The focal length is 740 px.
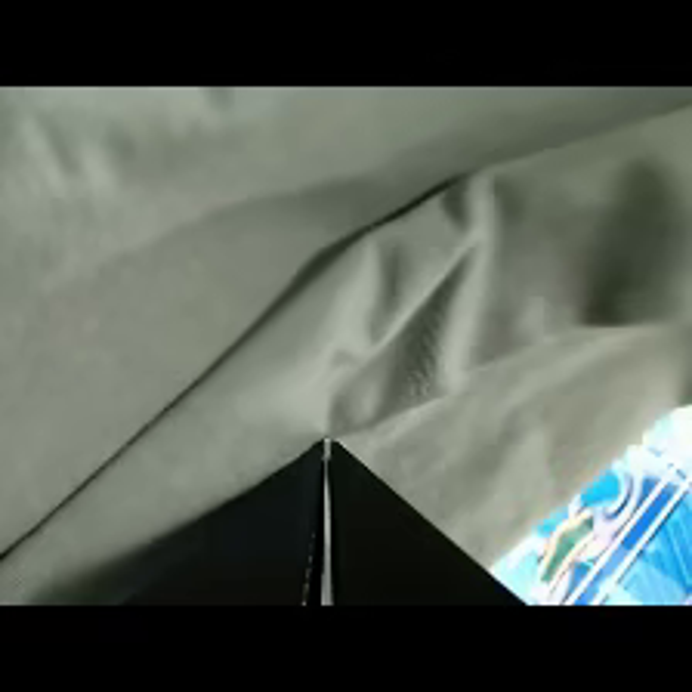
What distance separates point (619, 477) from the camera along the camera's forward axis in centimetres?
30.7

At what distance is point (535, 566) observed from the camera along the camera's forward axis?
28.6 cm

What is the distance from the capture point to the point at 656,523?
0.333m

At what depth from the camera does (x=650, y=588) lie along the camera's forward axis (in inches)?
13.38

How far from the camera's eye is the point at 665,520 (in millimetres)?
337

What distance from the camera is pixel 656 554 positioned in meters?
0.338
